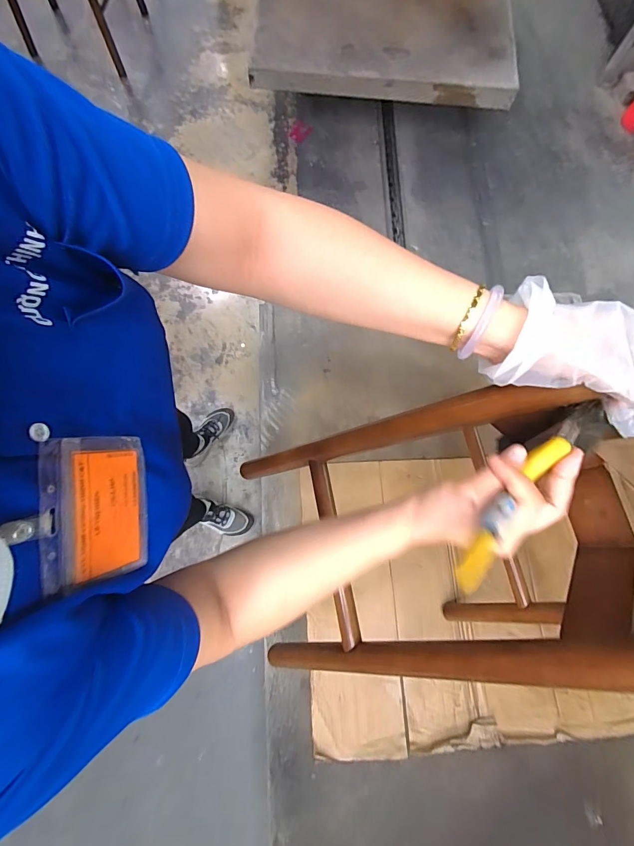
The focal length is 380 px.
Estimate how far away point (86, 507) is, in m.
0.261
